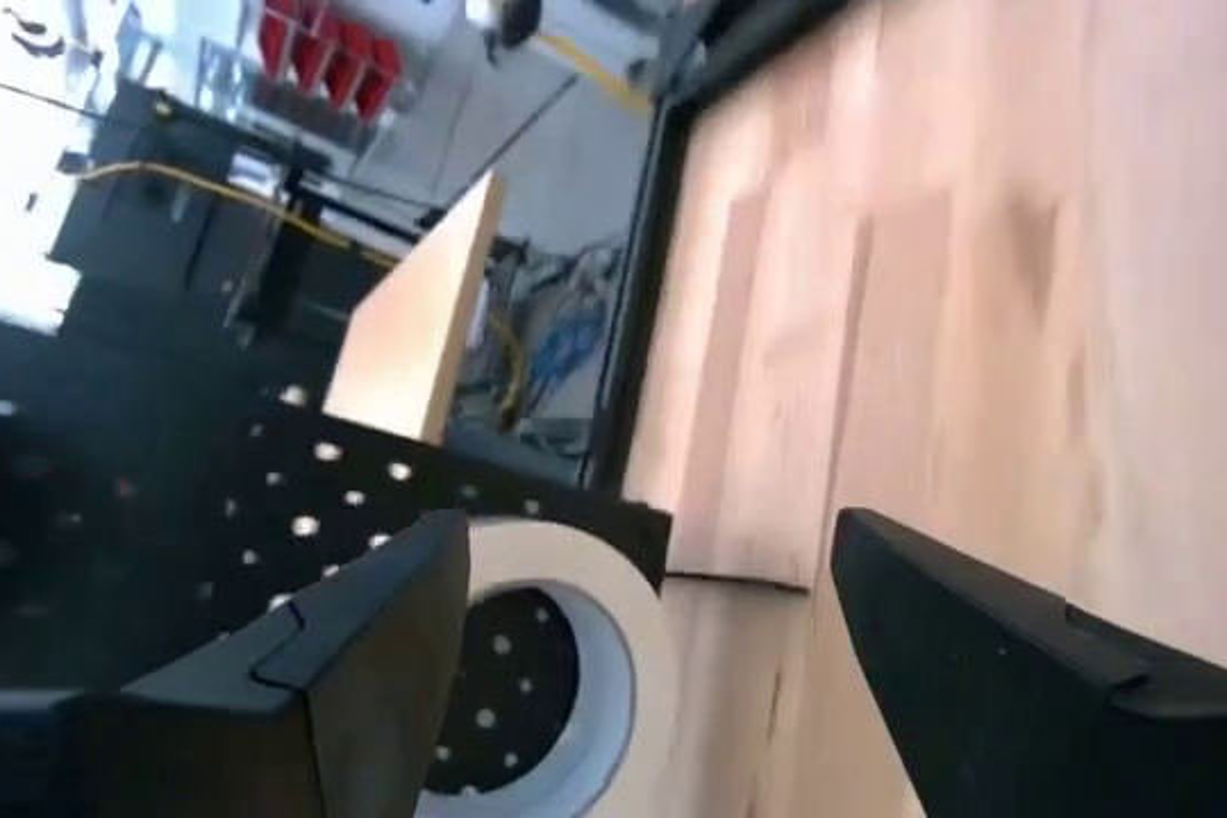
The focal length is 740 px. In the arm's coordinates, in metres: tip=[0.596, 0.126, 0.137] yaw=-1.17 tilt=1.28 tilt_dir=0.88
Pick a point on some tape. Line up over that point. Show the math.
Tape: pixel (551, 662)
Going straight down, the gripper lands at: (1150, 697)
Error right in the image ≈ -0.156 m
Error up in the image ≈ 0.042 m
Image right, in the arm's axes = (cos(yaw), sin(yaw)) = (cos(-1.17), sin(-1.17)) = (0.390, -0.921)
Image up, in the arm's axes = (-sin(yaw), cos(yaw)) = (0.921, 0.390)
Move = error right * image right + error up * image up = -0.156 * (0.390, -0.921) + 0.042 * (0.921, 0.390) = (-0.022, 0.160) m
Goal = tip + move = (0.596, 0.126) + (-0.022, 0.160) = (0.574, 0.286) m
Length of the move = sqrt((-0.022)^2 + 0.160^2) = 0.162 m
Lined up before moving (within 0.02 m)? 0.162 >= 0.02, so no
